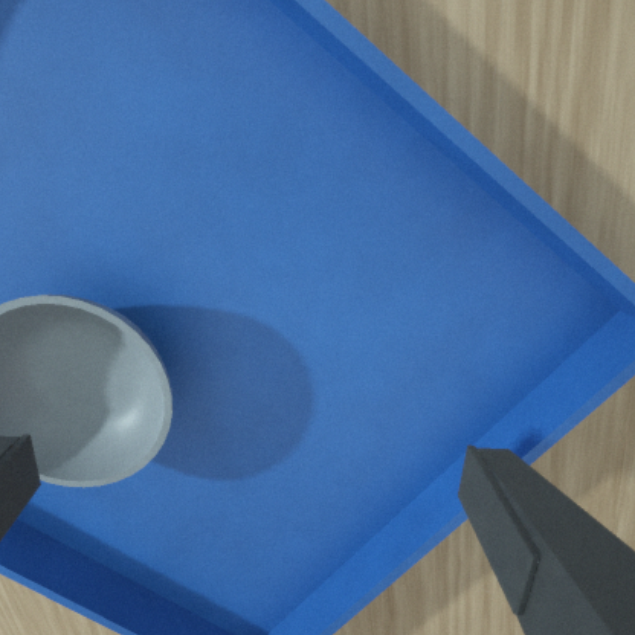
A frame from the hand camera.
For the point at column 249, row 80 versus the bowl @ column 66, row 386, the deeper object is the bowl @ column 66, row 386.
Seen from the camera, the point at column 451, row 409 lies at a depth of 21.9 centimetres.
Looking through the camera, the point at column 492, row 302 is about 20.3 centimetres away.
